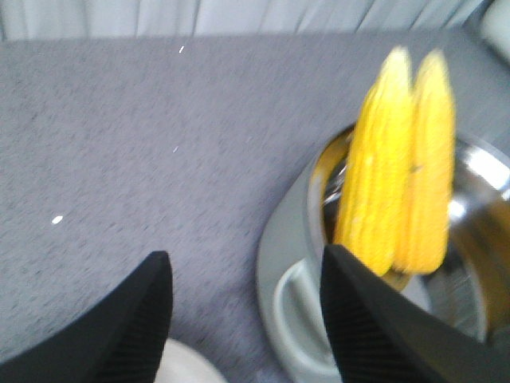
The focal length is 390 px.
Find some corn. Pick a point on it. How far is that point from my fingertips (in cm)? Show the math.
Where the fingertips would meet: pixel (246, 274), depth ≈ 12.0 cm
Corn: pixel (367, 227), depth ≈ 31.3 cm
Forward = object depth − fingertip depth = 31.3 − 12.0 = 19.3 cm
Right of the fingertips ≈ 9.7 cm
Down from the fingertips ≈ 1.1 cm
Distance = √(forward² + right² + down²) = √(19.3² + 9.7² + 1.1²) = 21.6 cm
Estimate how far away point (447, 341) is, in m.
0.070
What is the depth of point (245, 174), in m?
0.456
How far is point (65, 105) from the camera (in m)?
0.446
